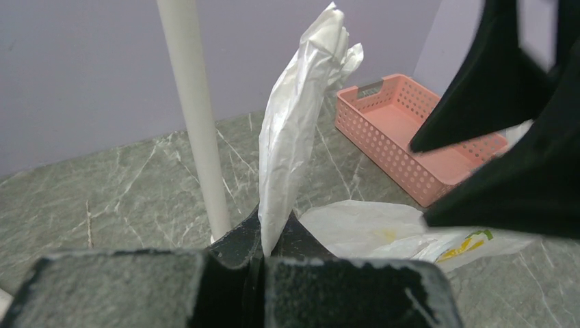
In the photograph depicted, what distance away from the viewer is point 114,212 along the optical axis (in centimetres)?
48.3

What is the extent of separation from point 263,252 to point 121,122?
58.5 cm

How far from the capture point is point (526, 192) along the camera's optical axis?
13.2 centimetres

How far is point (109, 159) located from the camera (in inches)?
22.14

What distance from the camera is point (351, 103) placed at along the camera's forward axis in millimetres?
664

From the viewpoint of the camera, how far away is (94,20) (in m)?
0.44

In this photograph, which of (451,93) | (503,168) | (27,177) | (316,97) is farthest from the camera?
(27,177)

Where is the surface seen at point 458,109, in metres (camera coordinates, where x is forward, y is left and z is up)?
(0.193, -0.111, 0.037)

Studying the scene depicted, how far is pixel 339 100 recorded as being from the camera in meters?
0.62

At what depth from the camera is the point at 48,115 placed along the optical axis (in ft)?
1.63

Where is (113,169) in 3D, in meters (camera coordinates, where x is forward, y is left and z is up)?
(0.545, 0.327, -0.007)

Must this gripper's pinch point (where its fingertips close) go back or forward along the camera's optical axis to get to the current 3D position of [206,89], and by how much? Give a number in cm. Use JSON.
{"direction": "forward", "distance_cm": 9.7}

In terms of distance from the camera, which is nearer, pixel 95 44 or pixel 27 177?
pixel 95 44

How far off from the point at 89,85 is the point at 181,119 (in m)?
0.17

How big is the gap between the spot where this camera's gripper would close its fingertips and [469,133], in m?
0.15

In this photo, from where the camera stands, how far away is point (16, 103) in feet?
1.52

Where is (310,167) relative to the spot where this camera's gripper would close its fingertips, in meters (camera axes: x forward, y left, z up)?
(0.436, -0.049, 0.014)

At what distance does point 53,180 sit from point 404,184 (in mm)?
635

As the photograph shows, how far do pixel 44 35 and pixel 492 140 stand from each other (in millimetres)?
780

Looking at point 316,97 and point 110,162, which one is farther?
point 110,162

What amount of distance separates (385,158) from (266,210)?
515 millimetres

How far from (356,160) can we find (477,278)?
0.942ft

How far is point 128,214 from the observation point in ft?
1.58

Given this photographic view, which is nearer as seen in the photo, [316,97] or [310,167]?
[316,97]

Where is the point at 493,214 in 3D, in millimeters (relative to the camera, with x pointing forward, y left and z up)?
(149, -104, -25)

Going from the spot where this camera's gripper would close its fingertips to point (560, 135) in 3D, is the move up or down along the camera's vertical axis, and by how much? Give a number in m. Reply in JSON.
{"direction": "up", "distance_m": 0.029}

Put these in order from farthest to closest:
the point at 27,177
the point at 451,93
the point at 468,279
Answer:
the point at 27,177 → the point at 468,279 → the point at 451,93
